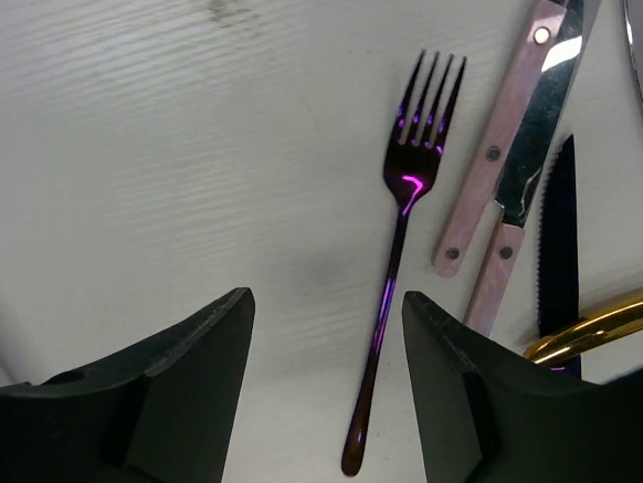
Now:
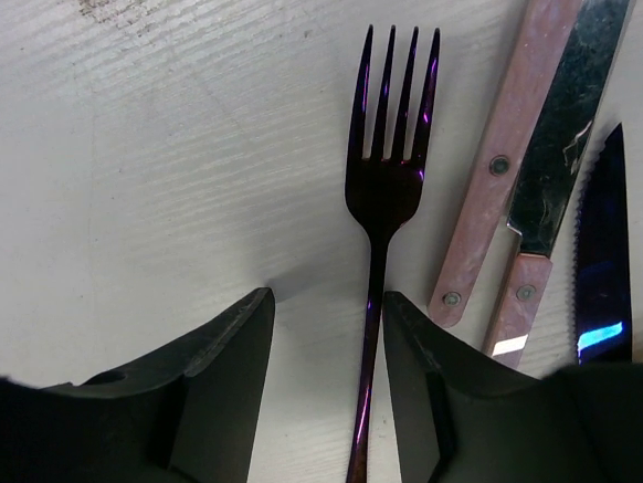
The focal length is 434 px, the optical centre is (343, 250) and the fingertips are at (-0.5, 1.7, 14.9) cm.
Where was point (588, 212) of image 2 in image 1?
[549, 196]
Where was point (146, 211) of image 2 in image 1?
[228, 169]
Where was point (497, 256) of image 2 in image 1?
[487, 224]
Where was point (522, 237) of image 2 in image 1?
[504, 209]
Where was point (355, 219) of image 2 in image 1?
[388, 187]
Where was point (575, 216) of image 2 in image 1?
[540, 199]
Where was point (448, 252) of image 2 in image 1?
[452, 216]
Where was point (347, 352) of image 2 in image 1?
[367, 302]
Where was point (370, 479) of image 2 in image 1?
[371, 420]
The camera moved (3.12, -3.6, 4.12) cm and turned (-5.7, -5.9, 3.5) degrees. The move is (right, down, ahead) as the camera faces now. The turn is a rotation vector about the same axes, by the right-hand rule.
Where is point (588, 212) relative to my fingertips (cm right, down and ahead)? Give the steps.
In image 1: (549, 196)
Lens distortion: small
With the camera's turn undone = (549, 196) rotated by (5.7, 5.9, -3.5) degrees = (606, 132)
Shift in y = 132 - 212 = -80 px
Pixels from centre = 132 - 250 = -118 px
Depth = (focal length * move down - pixels from centre * move ahead) / shift = (434 * (-3.6) - (-118) * 4.12) / (-80) = (-1562.4 - (-486.16)) / (-80) = -1076.24 / (-80) = 13.5 cm
Right of the camera = (x - centre x) * depth / focal length = (588 - 343) * 13.5 / 434 = 7.6 cm
Down from the camera = (y - centre y) * depth / focal length = (212 - 250) * 13.5 / 434 = -1.2 cm
Offset = (right, down, depth) - fingertips = (7.6, -1.2, 13.5) - (-0.5, 1.7, 14.9) = (8.1, -2.9, -1.4) cm
Between the fingers? no
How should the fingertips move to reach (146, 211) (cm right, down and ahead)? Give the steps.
In image 1: (228, 169)
Lens distortion: small
With the camera's turn undone = (228, 169) rotated by (5.7, 5.9, -3.5) degrees = (267, 132)
Shift in x = 267 - 146 = 121 px
Pixels from centre = 267 - 343 = -76 px
Depth = (focal length * move right - pixels from centre * move ahead) / shift = (434 * 3.12 - (-76) * 4.12) / 121 = (1354.08 - (-313.12)) / 121 = 1667.2 / 121 = 13.8 cm
Right of the camera = (x - centre x) * depth / focal length = (146 - 343) * 13.8 / 434 = -6.3 cm
Down from the camera = (y - centre y) * depth / focal length = (211 - 250) * 13.8 / 434 = -1.2 cm
Offset = (right, down, depth) - fingertips = (-6.3, -1.2, 13.8) - (-0.5, 1.7, 14.9) = (-5.8, -2.9, -1.1) cm
Between the fingers? no
